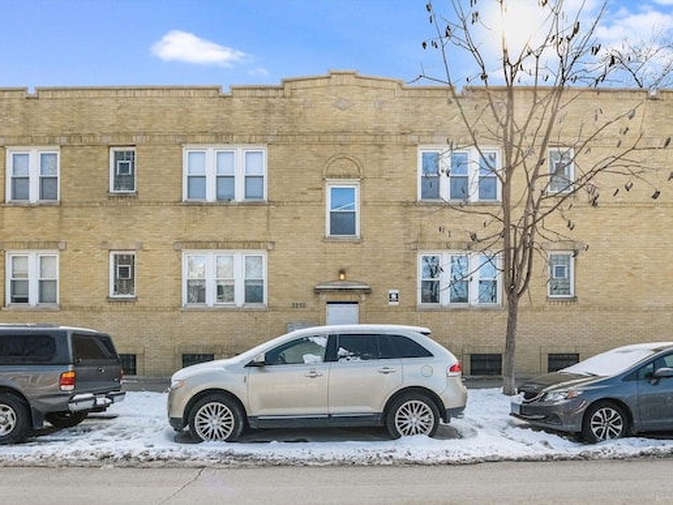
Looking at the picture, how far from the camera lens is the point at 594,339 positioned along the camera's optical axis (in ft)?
55.1

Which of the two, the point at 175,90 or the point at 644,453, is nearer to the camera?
the point at 644,453

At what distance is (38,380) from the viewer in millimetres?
9260

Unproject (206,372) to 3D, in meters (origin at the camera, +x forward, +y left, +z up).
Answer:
(8.95, 1.84, -1.70)

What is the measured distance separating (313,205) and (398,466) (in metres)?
9.76

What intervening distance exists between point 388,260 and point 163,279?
6.01 meters

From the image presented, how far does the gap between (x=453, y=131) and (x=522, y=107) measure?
200 centimetres

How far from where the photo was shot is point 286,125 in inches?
662

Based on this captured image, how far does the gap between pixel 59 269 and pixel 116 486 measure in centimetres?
1128

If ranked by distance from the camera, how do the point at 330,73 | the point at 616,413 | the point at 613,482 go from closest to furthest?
1. the point at 613,482
2. the point at 616,413
3. the point at 330,73

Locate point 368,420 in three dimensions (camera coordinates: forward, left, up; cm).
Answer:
(907, -46, -242)

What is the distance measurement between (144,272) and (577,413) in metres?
11.8

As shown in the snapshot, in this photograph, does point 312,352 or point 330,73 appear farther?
point 330,73

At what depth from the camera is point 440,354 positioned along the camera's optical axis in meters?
9.25

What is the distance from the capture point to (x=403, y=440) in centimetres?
886

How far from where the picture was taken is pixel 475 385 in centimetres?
1497

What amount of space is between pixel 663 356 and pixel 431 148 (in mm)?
9047

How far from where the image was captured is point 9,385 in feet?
30.4

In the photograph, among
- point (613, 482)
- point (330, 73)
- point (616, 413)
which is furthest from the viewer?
point (330, 73)

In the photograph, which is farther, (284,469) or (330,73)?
(330,73)

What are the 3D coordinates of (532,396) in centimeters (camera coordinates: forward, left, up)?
(968, -302, -220)

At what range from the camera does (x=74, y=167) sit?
670 inches

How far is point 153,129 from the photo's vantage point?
16.9 m
